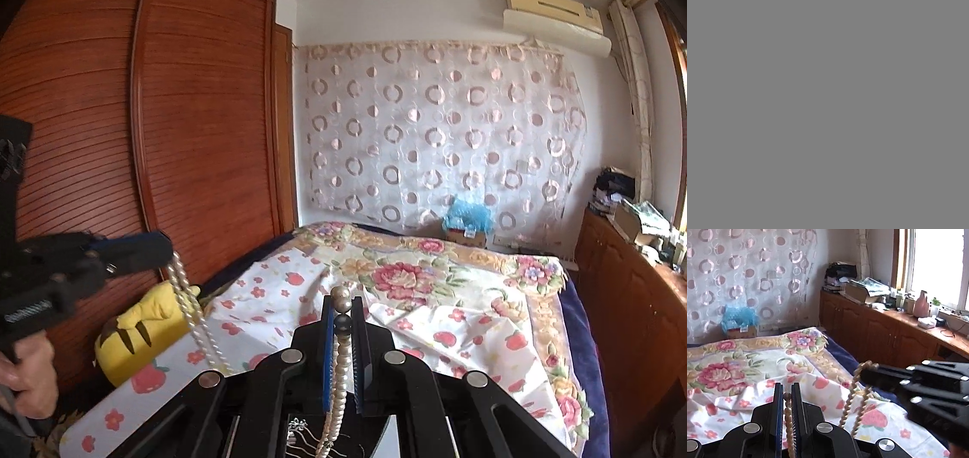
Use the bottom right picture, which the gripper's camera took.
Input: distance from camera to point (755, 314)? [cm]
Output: 197.1 centimeters
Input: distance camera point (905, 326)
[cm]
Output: 146.0 centimeters
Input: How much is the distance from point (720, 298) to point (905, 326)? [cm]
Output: 173.2 centimeters
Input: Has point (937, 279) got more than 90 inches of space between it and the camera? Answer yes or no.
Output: no
